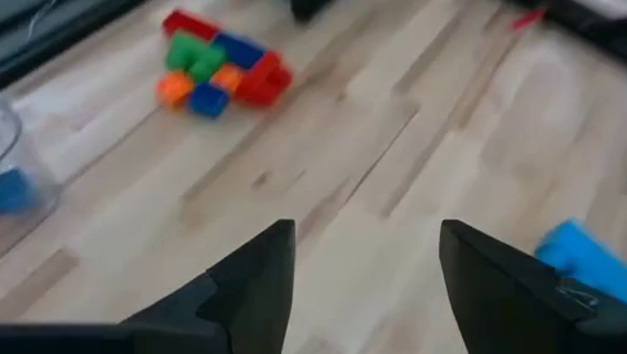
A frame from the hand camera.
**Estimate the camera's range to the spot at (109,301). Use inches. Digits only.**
14.3

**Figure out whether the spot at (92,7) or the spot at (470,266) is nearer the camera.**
spot at (470,266)

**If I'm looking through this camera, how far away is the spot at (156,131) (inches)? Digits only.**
17.6

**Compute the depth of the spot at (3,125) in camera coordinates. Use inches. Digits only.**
16.9

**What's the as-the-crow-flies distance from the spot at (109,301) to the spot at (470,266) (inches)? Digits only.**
14.0

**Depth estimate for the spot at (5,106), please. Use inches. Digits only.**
17.3

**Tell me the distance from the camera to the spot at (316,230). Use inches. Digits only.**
16.3

